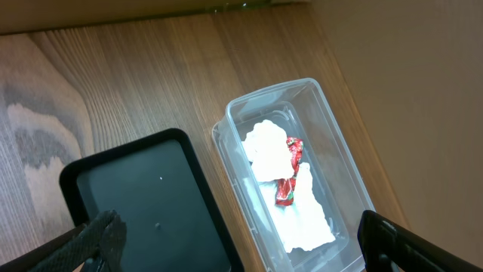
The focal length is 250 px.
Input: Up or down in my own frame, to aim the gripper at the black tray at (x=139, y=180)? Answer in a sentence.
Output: You'd move down.
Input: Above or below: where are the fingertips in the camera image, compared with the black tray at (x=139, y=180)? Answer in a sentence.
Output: In the camera image, the fingertips are below the black tray at (x=139, y=180).
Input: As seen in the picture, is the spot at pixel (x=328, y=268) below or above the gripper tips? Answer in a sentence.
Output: The spot at pixel (x=328, y=268) appears below the gripper tips in the picture.
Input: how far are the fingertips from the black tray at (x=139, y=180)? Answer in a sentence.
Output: The gap is 343mm.
